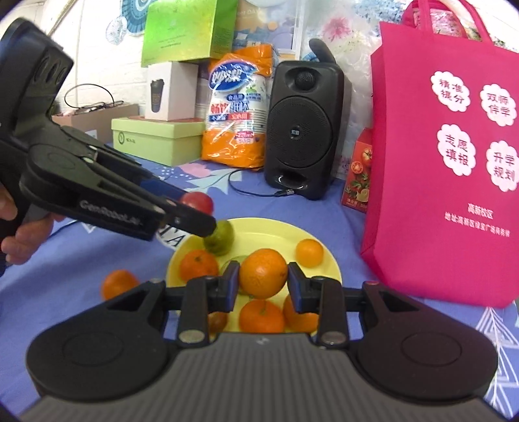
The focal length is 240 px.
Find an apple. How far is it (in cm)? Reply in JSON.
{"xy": [199, 200], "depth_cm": 19.1}
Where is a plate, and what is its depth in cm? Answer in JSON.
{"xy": [269, 230], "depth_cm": 31.8}
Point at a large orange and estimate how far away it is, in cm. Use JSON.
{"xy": [263, 273], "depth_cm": 12.4}
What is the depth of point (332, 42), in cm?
38.2
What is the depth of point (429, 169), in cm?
23.2
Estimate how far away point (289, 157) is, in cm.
39.7
